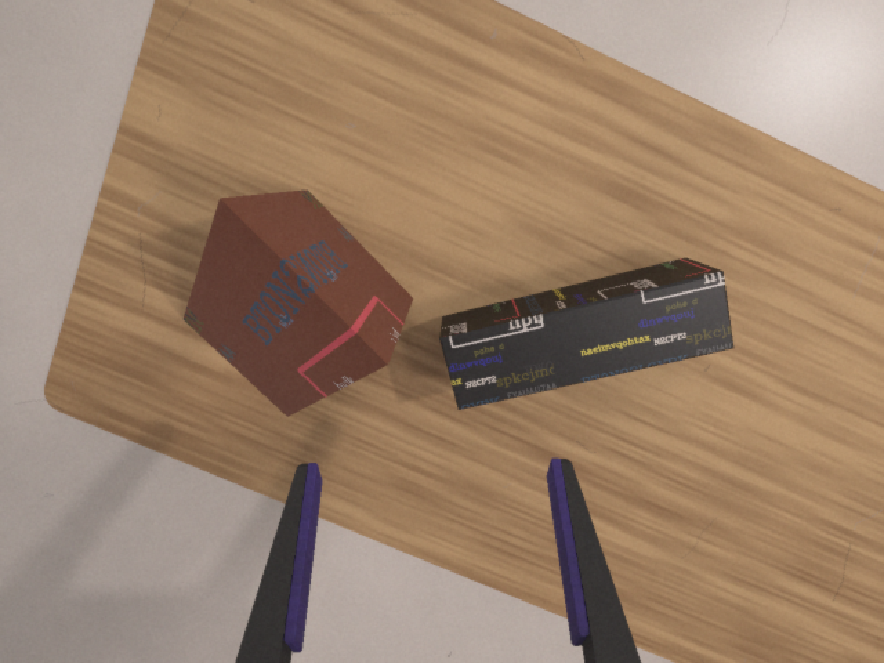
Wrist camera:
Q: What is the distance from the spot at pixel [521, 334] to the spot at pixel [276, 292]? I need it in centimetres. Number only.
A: 7.7
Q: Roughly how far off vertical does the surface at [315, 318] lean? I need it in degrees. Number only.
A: 41
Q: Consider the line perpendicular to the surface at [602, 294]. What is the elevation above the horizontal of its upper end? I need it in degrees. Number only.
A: 2
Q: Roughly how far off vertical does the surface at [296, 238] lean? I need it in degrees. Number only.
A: 0
